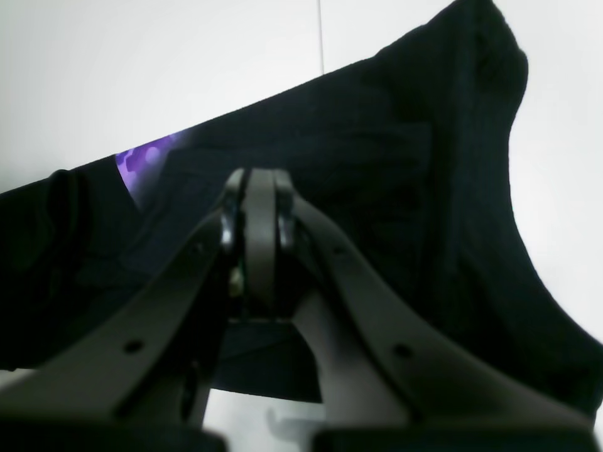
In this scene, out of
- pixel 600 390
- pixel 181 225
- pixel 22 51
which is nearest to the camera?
pixel 600 390

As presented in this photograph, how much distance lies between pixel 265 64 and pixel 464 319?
0.184m

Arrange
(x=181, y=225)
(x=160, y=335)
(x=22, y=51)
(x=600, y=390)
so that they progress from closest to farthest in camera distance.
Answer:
(x=160, y=335) < (x=600, y=390) < (x=181, y=225) < (x=22, y=51)

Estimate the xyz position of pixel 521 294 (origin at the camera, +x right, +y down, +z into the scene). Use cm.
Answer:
(9.2, 2.9, 15.6)

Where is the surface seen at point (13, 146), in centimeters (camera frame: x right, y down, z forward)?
(-29.6, -8.2, 32.3)

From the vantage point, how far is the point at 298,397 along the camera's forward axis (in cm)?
19.1

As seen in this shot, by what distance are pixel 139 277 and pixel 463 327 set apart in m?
0.200

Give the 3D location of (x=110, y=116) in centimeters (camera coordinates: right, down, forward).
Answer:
(-15.9, -9.1, 27.2)

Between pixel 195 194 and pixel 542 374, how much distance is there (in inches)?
7.70

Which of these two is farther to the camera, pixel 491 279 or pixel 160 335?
pixel 491 279

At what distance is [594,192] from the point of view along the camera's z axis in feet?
0.528

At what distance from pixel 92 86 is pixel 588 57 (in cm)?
33.4

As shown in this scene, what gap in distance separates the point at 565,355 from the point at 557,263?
3.9 centimetres

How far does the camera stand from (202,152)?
21.7cm

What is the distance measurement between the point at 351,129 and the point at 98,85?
0.233 meters

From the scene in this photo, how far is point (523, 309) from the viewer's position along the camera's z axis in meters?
0.154

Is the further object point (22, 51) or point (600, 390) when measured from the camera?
point (22, 51)

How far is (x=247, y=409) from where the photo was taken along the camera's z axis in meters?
0.206

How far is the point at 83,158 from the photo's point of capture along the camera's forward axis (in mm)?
281

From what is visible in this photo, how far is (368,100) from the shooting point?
181mm

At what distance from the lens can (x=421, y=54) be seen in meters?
0.172

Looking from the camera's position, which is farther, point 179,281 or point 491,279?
point 491,279

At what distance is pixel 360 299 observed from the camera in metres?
0.071
